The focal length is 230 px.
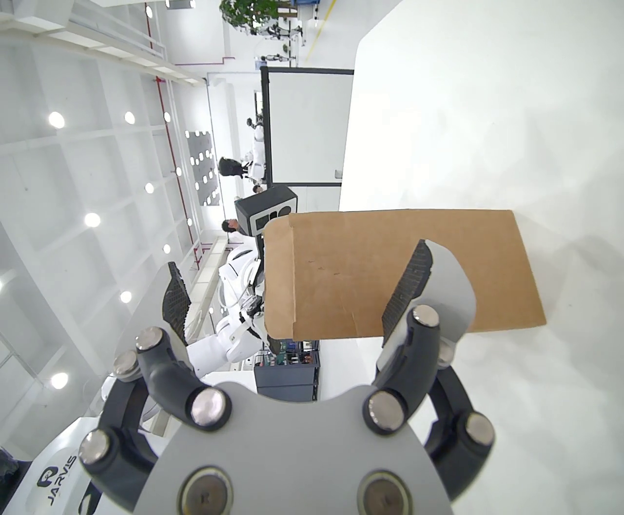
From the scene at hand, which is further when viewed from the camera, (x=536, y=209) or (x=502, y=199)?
(x=502, y=199)

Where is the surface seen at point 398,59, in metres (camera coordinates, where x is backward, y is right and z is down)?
(-0.310, 0.137, -0.265)

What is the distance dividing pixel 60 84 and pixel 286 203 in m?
4.719

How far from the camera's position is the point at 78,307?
3.232 metres

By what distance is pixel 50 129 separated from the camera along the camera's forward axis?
111.65 inches

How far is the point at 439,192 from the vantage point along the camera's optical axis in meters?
0.235

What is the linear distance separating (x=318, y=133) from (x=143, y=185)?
5013 mm

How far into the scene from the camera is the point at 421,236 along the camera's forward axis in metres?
0.138

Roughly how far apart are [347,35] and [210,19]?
4191 mm

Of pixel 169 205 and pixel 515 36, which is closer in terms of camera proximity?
pixel 515 36

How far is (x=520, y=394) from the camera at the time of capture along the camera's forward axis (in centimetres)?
14.5

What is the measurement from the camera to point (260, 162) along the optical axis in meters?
1.935

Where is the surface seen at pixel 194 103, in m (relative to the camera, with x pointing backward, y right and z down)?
(-5.546, -2.567, -3.508)

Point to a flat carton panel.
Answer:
(351, 264)

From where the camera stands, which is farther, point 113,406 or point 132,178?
point 132,178

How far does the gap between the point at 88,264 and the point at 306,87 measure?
428.6 centimetres

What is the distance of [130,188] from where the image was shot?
4188mm

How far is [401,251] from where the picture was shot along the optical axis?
0.444 ft
